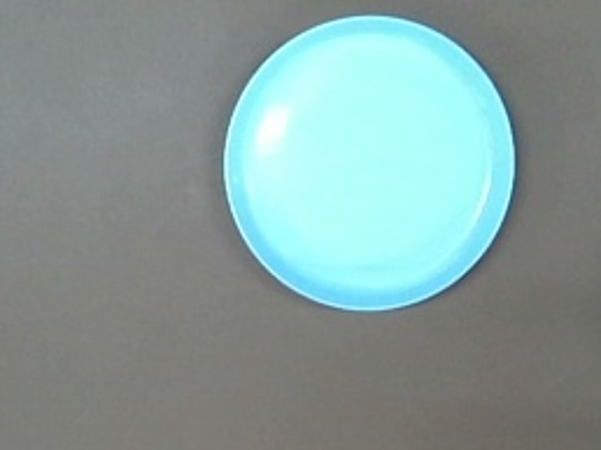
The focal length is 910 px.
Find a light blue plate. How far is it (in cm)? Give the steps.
Location: (366, 143)
Endpoints: (369, 17), (369, 308)
Size in the image = 308 - 17 = 291 px
True size: about 18.5 cm
Depth = focal length * true size / size in the image = 910 * 18.5 / 291 = 57.9 cm
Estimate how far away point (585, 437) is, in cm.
62.4
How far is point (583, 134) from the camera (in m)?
0.586
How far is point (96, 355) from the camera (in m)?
0.628
